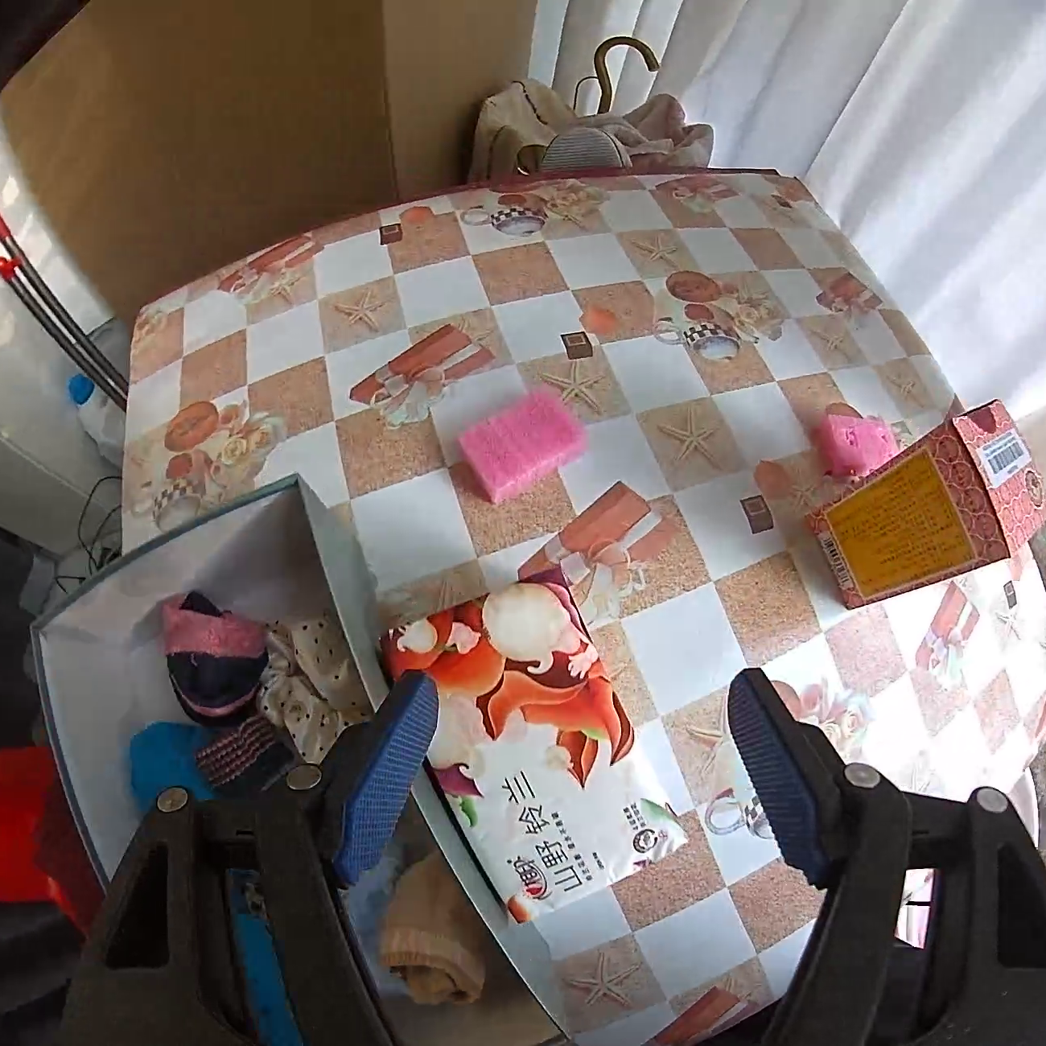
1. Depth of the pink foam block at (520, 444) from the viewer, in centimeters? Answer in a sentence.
The distance from the camera to the pink foam block at (520, 444) is 29.2cm.
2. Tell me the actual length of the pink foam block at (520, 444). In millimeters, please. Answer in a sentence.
The estimated length of the pink foam block at (520, 444) is 70mm.
